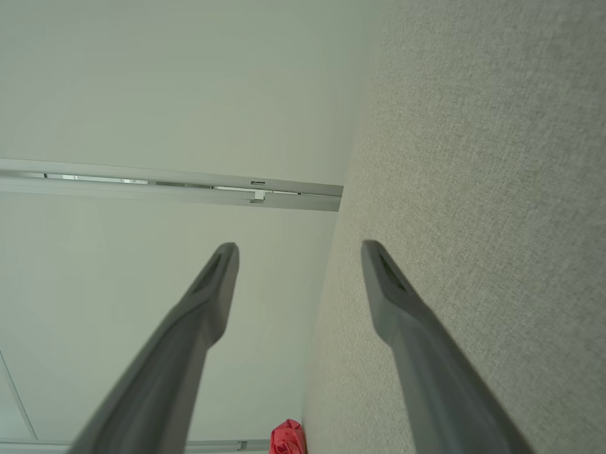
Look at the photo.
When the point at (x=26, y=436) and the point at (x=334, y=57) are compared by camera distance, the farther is the point at (x=26, y=436).
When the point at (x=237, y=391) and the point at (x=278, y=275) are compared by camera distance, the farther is the point at (x=237, y=391).
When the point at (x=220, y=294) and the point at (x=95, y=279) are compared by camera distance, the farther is the point at (x=95, y=279).
